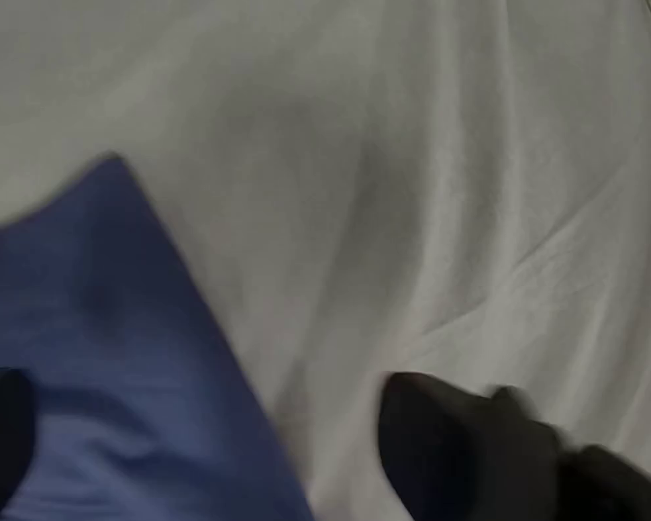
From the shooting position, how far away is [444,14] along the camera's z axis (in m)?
0.204

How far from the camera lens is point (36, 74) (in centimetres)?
15.8

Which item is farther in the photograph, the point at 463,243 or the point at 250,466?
the point at 463,243

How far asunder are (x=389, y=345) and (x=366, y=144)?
3.70 inches

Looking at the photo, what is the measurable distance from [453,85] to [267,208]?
12.7 centimetres

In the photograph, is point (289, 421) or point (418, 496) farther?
point (289, 421)

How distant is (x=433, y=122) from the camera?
187 mm

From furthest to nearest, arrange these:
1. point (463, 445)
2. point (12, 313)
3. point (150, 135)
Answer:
point (150, 135) > point (12, 313) > point (463, 445)

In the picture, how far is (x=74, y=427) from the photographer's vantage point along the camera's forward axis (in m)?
0.133

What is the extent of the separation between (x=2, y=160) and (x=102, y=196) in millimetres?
76

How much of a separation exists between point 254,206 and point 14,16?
0.780ft

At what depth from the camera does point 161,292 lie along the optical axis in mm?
147

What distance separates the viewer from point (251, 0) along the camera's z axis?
191mm

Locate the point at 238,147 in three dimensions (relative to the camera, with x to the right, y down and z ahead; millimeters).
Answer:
(-40, -54, 170)

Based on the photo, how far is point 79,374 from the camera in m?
0.135

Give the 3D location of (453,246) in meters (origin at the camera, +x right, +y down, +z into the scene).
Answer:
(0.062, -0.005, 0.178)

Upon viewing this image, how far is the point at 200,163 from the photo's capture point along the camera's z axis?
0.544 feet

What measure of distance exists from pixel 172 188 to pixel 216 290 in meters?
0.053

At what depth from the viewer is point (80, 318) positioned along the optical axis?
0.138 meters

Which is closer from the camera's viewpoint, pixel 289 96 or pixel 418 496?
pixel 418 496

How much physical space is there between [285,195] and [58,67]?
0.527 feet

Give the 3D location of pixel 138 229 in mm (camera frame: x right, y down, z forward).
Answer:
(-81, -12, 150)

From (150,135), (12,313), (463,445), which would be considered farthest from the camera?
(150,135)
